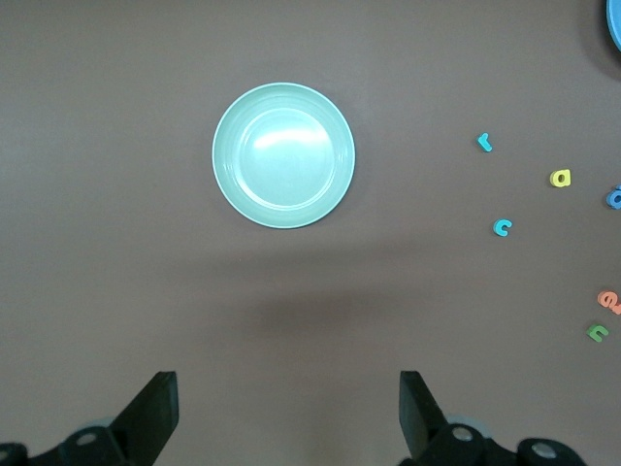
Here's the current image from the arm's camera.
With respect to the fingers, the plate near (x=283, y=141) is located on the left.
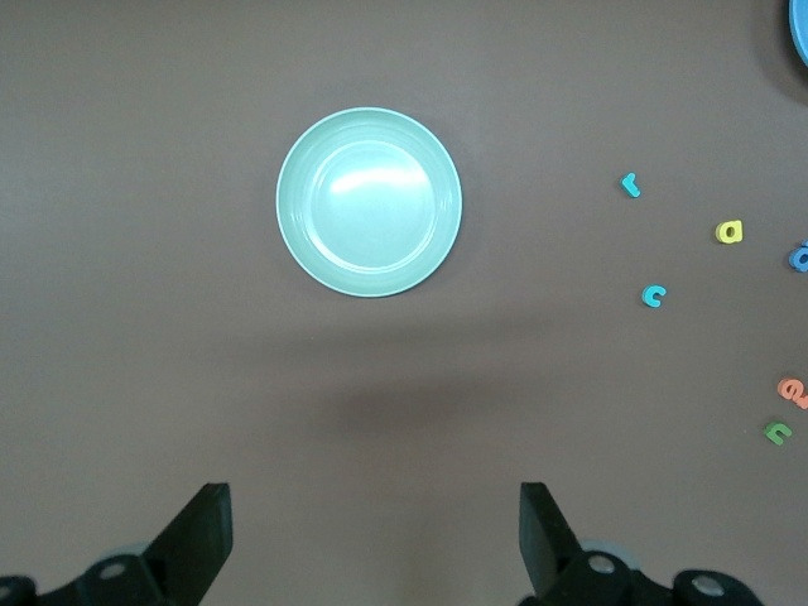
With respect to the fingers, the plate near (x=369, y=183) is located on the left.
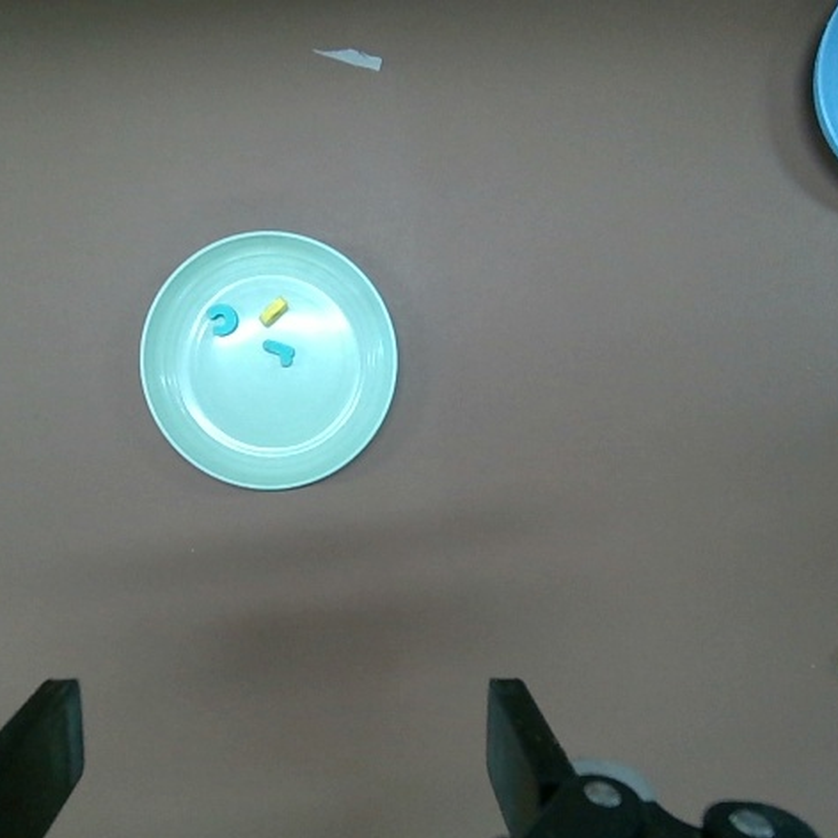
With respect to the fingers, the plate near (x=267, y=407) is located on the left.
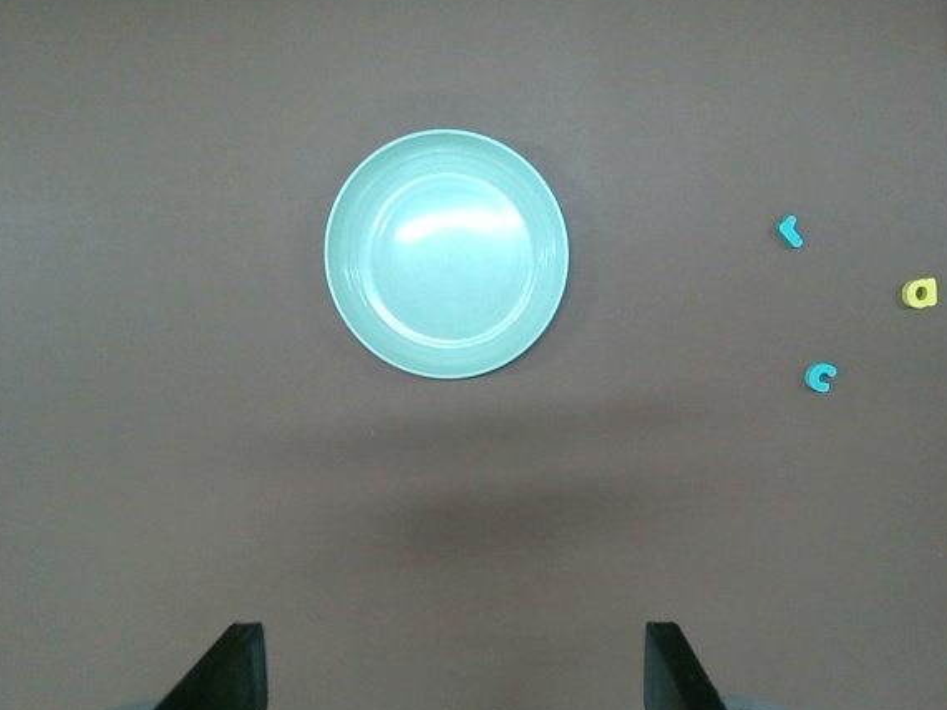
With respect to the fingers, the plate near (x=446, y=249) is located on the left.
